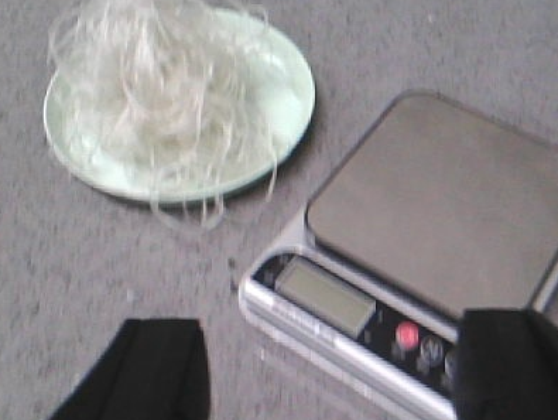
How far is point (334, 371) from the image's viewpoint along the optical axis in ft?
1.201

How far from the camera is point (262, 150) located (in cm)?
44.8

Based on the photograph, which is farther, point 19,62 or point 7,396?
point 19,62

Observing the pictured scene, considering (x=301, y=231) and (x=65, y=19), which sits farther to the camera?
(x=65, y=19)

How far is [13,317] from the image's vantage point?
0.411m

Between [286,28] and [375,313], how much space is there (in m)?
0.266

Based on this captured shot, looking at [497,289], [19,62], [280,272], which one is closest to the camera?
[497,289]

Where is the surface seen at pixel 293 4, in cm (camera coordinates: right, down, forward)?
(1.2, -16.9, 56.6)

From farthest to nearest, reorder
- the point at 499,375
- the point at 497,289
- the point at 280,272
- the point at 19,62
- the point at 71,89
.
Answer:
the point at 19,62, the point at 71,89, the point at 280,272, the point at 497,289, the point at 499,375

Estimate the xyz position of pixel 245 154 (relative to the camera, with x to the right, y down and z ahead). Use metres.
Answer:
(-0.021, -0.035, 0.441)

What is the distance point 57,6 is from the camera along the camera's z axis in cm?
57.0

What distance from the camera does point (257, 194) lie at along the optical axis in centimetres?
45.6

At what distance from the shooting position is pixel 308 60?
527 millimetres

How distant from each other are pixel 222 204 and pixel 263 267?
0.220 ft

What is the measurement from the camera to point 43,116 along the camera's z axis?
19.68 inches

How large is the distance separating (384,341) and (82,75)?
26.7 centimetres

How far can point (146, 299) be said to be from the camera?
41.5 cm

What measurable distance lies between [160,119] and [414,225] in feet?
0.534

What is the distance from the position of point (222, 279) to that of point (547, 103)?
269 millimetres

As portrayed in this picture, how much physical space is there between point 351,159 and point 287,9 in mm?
196

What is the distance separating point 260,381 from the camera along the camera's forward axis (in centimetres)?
38.4

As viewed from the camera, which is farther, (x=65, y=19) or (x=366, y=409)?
(x=65, y=19)

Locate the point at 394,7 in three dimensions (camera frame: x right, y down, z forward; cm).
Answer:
(9.5, -16.6, 56.3)
